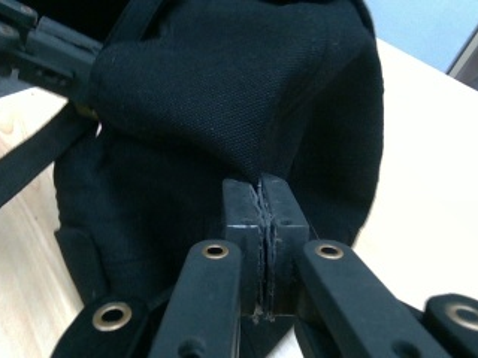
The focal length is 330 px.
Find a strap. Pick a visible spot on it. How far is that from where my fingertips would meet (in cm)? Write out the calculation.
Where the fingertips would meet: pixel (249, 197), depth ≈ 11.2 cm
Strap: pixel (0, 182), depth ≈ 14.6 cm
Forward = object depth - fingertip depth = 14.6 - 11.2 = 3.4 cm
Right of the fingertips ≈ -11.0 cm
Down from the fingertips ≈ -0.5 cm
Straight-line distance = √(forward² + right² + down²) = √(3.4² + (-11.0)² + (-0.5)²) = 11.5 cm
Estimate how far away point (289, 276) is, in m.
0.079
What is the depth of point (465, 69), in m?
1.206
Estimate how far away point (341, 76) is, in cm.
13.8
